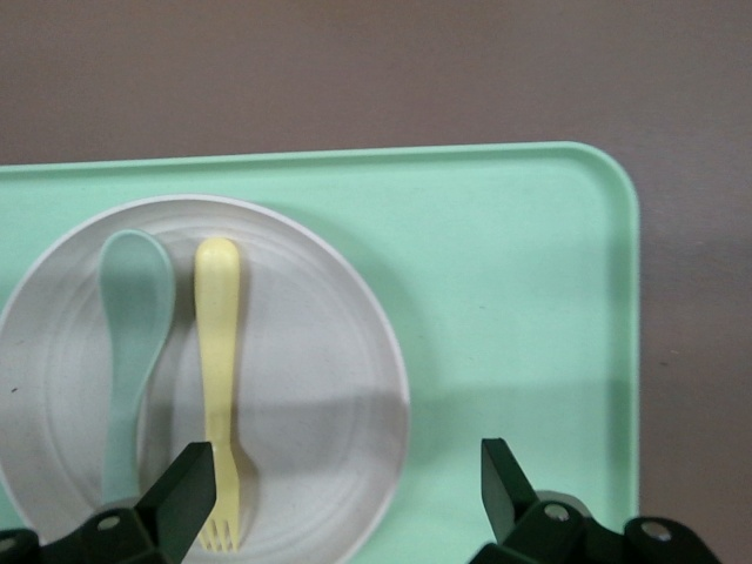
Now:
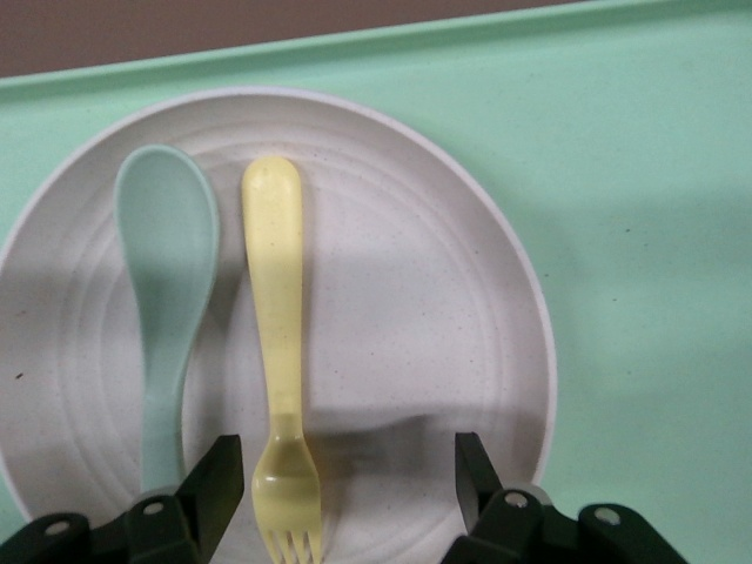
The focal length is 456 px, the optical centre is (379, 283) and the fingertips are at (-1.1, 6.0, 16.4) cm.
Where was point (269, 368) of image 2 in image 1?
[207, 394]
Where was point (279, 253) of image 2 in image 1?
[219, 310]
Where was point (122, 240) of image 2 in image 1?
[102, 294]
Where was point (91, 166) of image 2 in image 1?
[81, 239]
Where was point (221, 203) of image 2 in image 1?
[179, 269]
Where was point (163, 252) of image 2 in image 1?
[132, 305]
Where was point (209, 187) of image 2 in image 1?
[169, 261]
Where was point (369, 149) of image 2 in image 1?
[289, 239]
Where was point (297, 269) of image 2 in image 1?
[232, 322]
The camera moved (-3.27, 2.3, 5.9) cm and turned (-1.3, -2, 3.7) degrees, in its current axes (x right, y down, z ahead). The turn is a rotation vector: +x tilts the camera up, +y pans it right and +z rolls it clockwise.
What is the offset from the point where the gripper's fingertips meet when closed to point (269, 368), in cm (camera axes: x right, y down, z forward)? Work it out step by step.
Match in image 1: (207, 394)
Lens distortion: small
Corrected for the turn = (207, 394) rotated by (1.3, 2, -3.7) degrees = (233, 392)
Shift in x = 233 − 269 = -36 px
Pixels from centre = 233 − 379 = -146 px
Depth = (focal length × move right − pixels from centre × move ahead) ÷ shift = (456 × (-3.27) − (-146) × 5.9) ÷ (-36) = (-1491.12 − (-861.4)) ÷ (-36) = -629.72 ÷ (-36) = 17.5 cm
Right of the camera = (x − centre x) × depth ÷ focal length = (269 − 379) × 17.5 ÷ 456 = -4.2 cm
Down from the camera = (y − centre y) × depth ÷ focal length = (368 − 283) × 17.5 ÷ 456 = 3.3 cm
Offset = (right, down, depth) − fingertips = (-4.2, 3.3, 17.5) − (-1.1, 6.0, 16.4) = (-3.1, -2.7, 1.1) cm
Would the fingertips close on that exact spot? no
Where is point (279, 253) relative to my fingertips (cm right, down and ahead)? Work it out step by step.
Match in image 1: (219, 310)
Lens distortion: small
Corrected for the turn = (219, 310) rotated by (1.3, 2, -3.7) degrees = (239, 309)
Shift in y = 309 − 253 = 56 px
Pixels from centre = 309 − 283 = 26 px
Depth = (focal length × move down − pixels from centre × move ahead) ÷ shift = (456 × 2.3 − 26 × 5.9) ÷ 56 = (1048.8 − 153.4) ÷ 56 = 895.4 ÷ 56 = 16.0 cm
Right of the camera = (x − centre x) × depth ÷ focal length = (279 − 379) × 16.0 ÷ 456 = -3.5 cm
Down from the camera = (y − centre y) × depth ÷ focal length = (253 − 283) × 16.0 ÷ 456 = -1.1 cm
Offset = (right, down, depth) − fingertips = (-3.5, -1.1, 16.0) − (-1.1, 6.0, 16.4) = (-2.4, -7.1, -0.4) cm
Would the fingertips close on that exact spot? no
